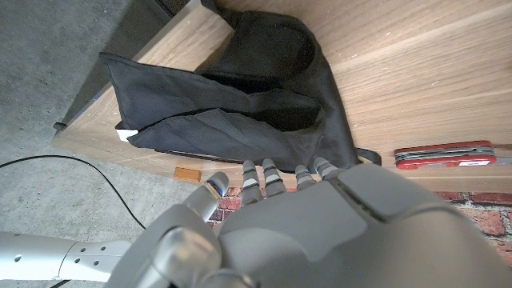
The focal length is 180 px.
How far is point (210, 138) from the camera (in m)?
0.349
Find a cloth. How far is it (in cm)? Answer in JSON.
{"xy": [241, 105], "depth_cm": 24.7}
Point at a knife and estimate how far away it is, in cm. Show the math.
Position in the image: (444, 154)
Edge pixels: (444, 144), (445, 165)
Apparent span = sqrt((445 - 444)^2 + (165 - 144)^2) = 21 px
Real span ≈ 3.2 cm
Depth = focal length * real span / apparent span = 180 * 3.2 / 21 = 27.4 cm
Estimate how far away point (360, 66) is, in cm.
17.6
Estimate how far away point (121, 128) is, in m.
0.311
